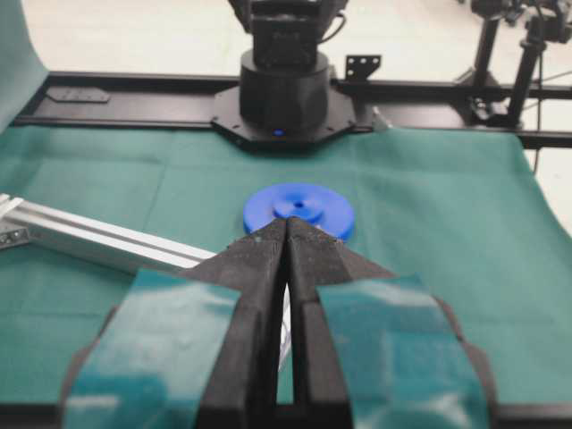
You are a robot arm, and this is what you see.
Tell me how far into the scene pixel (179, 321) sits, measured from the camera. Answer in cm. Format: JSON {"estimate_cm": 6.3}
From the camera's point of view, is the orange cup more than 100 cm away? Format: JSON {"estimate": null}
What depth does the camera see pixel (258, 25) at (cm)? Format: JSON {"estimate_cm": 61.1}
